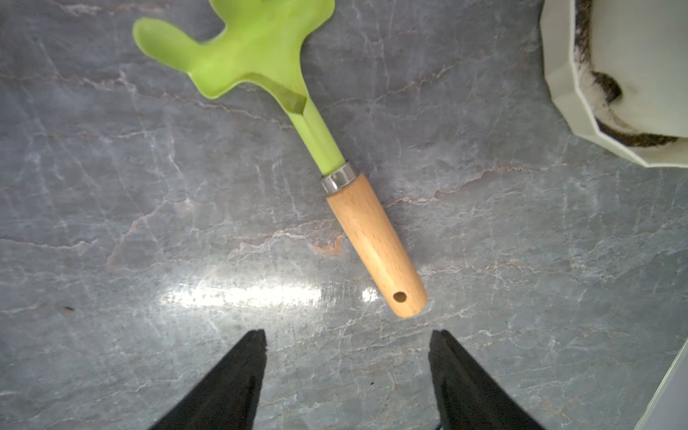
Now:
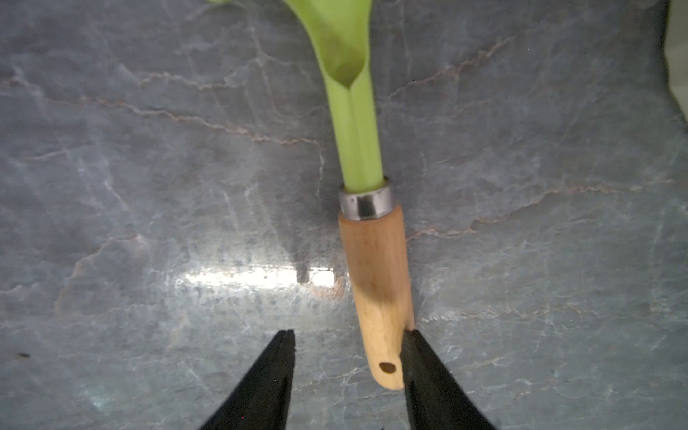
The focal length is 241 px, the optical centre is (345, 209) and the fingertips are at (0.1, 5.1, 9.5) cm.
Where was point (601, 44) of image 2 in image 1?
[507, 72]
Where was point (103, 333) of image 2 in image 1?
[143, 286]
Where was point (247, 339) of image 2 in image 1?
[263, 292]
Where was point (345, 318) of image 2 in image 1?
[342, 272]
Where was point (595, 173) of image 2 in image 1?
[515, 157]
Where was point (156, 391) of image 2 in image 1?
[179, 345]
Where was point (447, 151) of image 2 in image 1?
[414, 139]
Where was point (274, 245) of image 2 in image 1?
[290, 208]
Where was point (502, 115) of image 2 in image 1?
[450, 115]
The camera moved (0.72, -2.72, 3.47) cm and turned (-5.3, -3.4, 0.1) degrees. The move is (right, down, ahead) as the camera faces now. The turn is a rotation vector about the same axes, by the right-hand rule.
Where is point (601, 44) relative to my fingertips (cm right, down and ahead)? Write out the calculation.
Same point in image 1: (507, 72)
Lens distortion: small
With the camera's turn undone = (507, 72) rotated by (5.3, 3.4, -0.1) degrees = (539, 33)
Shift in x = 539 − 601 = -62 px
Pixels from centre = 539 − 345 = 194 px
Depth = (focal length × move right − pixels from centre × move ahead) ÷ shift = (241 × 0.72 − 194 × 3.47) ÷ (-62) = (173.52 − 673.18) ÷ (-62) = -499.66 ÷ (-62) = 8.1 cm
Right of the camera ≈ 8.7 cm
Down from the camera ≈ -5.1 cm
From the fingertips = (right, down, depth) − fingertips = (8.7, -5.1, 8.1) − (0.1, 5.1, 9.5) = (8.6, -10.2, -1.4) cm
Between the fingers? no
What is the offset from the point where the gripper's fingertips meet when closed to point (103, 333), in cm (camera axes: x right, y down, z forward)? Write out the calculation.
Same point in image 1: (143, 286)
Lens distortion: small
With the camera's turn undone = (143, 286) rotated by (5.3, 3.4, -0.1) degrees = (171, 260)
Shift in y = 260 − 333 = -73 px
Pixels from centre = 260 − 209 = 51 px
Depth = (focal length × move down − pixels from centre × move ahead) ÷ shift = (241 × (-2.72) − 51 × 3.47) ÷ (-73) = (-655.52 − 176.97) ÷ (-73) = -832.49 ÷ (-73) = 11.4 cm
Right of the camera ≈ -11.5 cm
Down from the camera ≈ 5.5 cm
From the fingertips = (right, down, depth) − fingertips = (-11.5, 5.5, 11.4) − (0.1, 5.1, 9.5) = (-11.6, 0.4, 1.9) cm
Between the fingers? no
